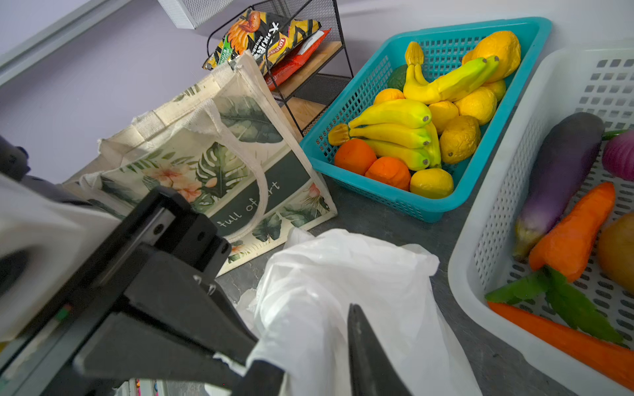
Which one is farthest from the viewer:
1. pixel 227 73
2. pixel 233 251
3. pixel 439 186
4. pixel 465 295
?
pixel 233 251

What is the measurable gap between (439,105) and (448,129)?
5.5cm

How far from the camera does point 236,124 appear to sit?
264mm

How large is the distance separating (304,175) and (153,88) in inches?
20.58

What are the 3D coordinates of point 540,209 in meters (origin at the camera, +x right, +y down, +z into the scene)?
(0.249, 0.021, 0.252)

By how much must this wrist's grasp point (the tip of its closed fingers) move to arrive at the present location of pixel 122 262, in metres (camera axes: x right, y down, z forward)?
(-0.094, -0.018, 0.012)

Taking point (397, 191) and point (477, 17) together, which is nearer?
point (397, 191)

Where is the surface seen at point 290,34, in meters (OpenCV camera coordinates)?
(-0.057, -0.276, 0.422)

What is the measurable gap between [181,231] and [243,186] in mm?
176

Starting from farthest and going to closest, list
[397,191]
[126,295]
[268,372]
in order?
[397,191]
[126,295]
[268,372]

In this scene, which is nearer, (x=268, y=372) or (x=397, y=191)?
(x=268, y=372)

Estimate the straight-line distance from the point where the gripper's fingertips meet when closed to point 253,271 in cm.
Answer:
34.7

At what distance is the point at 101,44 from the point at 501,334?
31.75 inches

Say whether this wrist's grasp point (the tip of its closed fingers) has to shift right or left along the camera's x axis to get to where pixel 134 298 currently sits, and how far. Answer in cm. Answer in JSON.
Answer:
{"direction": "left", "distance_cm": 7.8}

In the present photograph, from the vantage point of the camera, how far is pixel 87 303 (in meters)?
0.093

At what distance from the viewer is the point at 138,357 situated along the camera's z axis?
88mm

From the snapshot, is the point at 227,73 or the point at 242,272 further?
the point at 242,272

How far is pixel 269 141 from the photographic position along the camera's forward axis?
295mm

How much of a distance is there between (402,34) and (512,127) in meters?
0.316

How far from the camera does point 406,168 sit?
33.6 cm

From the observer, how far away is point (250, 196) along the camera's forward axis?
316 millimetres

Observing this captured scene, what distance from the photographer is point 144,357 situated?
0.291 feet

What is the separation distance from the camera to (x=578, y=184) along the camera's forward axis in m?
0.251

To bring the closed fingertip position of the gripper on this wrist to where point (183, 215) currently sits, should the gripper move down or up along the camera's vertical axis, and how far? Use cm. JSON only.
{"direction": "up", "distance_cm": 3.6}

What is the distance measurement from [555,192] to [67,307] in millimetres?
407

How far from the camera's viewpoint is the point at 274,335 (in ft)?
0.238

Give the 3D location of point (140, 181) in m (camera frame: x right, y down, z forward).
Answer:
(-0.204, -0.009, 0.251)
